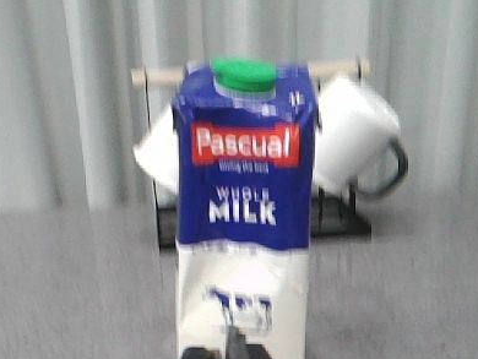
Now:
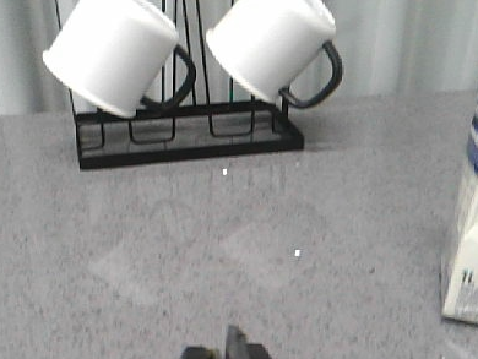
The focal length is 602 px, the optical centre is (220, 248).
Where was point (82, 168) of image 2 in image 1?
[162, 251]
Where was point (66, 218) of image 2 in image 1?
[146, 293]
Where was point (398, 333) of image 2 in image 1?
out of view
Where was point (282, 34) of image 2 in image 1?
[349, 130]
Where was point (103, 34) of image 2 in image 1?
hidden
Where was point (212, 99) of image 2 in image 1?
hidden
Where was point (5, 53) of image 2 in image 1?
[97, 152]
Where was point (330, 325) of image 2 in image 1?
out of view
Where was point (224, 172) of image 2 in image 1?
hidden
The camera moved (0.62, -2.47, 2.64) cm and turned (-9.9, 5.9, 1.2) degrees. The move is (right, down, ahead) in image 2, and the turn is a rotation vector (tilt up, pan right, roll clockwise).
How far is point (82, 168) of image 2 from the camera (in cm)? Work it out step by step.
In image 1: (162, 251)
Lens distortion: small
Corrected for the turn = (162, 251) rotated by (9.9, -5.9, -1.2) degrees = (96, 147)
Shift in y = 147 − 168 = -21 px
Pixels from centre = 147 − 248 = -101 px
Depth = (focal length × move down − pixels from centre × move ahead) ÷ shift = (602 × (-2.47) − (-101) × 2.64) ÷ (-21) = (-1486.94 − (-266.64)) ÷ (-21) = -1220.3 ÷ (-21) = 58.1 cm
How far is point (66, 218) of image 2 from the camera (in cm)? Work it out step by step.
In image 1: (146, 293)
Lens distortion: small
Corrected for the turn = (146, 293) rotated by (9.9, -5.9, -1.2) degrees = (82, 191)
Shift in y = 191 − 218 = -27 px
Pixels from centre = 191 − 248 = -57 px
Depth = (focal length × move down − pixels from centre × move ahead) ÷ shift = (602 × (-2.47) − (-57) × 2.64) ÷ (-27) = (-1486.94 − (-150.48)) ÷ (-27) = -1336.46 ÷ (-27) = 49.5 cm
